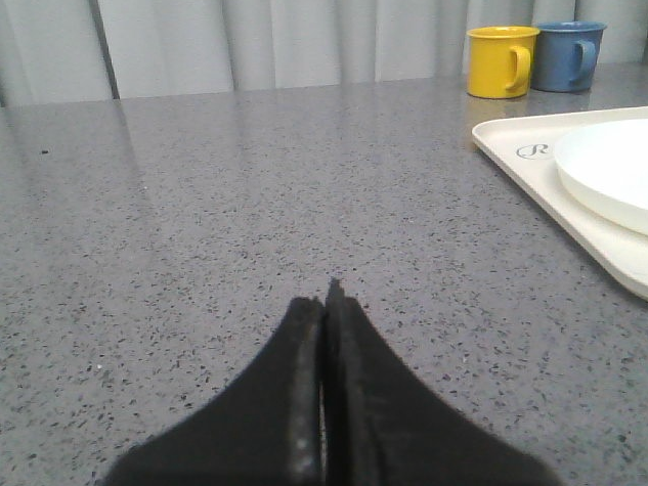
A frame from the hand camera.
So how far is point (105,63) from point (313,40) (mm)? Straight line: 273 millimeters.
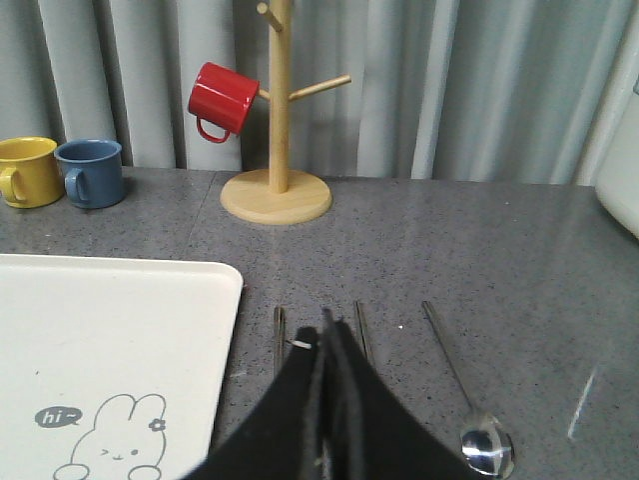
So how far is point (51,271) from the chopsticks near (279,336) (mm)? Straight line: 247 millimeters.
